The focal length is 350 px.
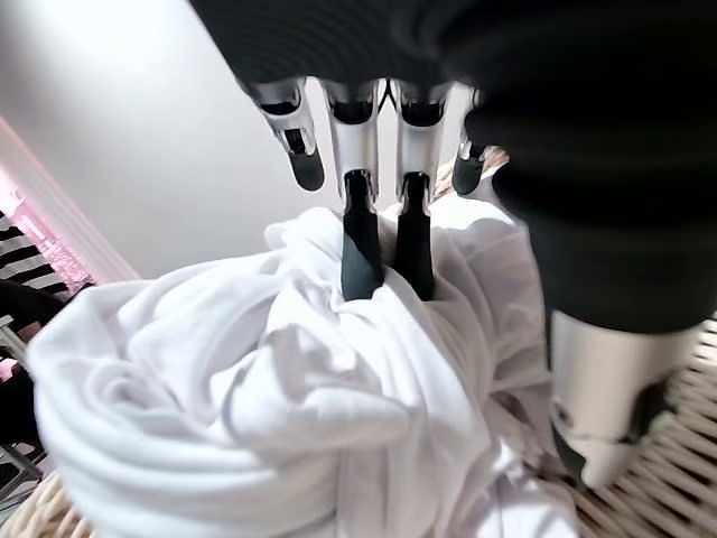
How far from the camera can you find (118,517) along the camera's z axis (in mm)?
111

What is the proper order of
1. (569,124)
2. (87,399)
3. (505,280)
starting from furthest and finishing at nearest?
(505,280) > (87,399) > (569,124)

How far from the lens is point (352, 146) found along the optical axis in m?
0.13

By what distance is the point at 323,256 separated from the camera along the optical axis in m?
0.14

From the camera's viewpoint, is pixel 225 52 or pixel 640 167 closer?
pixel 640 167

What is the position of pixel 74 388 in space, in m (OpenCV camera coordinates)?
(-0.080, 0.027, 0.096)

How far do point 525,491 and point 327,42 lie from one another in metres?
0.14

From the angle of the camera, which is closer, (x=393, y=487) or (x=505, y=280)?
(x=393, y=487)

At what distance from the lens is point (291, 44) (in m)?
0.07

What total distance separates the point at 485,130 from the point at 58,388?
0.392ft

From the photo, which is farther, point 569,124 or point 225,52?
point 225,52

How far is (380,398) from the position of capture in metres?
0.09

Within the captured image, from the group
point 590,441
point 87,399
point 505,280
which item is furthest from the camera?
point 505,280

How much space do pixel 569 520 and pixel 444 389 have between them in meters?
0.07

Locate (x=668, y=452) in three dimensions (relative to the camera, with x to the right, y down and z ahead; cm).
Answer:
(11.7, 6.3, 13.5)

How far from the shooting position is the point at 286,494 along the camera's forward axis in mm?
88

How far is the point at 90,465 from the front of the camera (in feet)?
0.34

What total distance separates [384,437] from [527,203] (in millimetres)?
64

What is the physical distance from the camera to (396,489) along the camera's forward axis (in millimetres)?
88

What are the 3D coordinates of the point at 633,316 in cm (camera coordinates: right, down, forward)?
(3.9, 0.4, 5.2)

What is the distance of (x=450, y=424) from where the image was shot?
0.10 metres

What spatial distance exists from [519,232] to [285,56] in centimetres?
12.2

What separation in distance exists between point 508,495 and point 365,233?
0.342 feet
